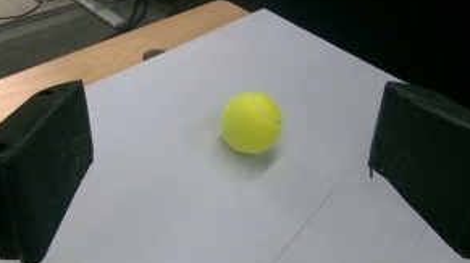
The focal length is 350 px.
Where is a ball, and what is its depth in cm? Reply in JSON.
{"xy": [252, 123], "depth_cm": 35.3}
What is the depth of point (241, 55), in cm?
54.3
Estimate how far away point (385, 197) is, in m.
0.381
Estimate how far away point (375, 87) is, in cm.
53.2
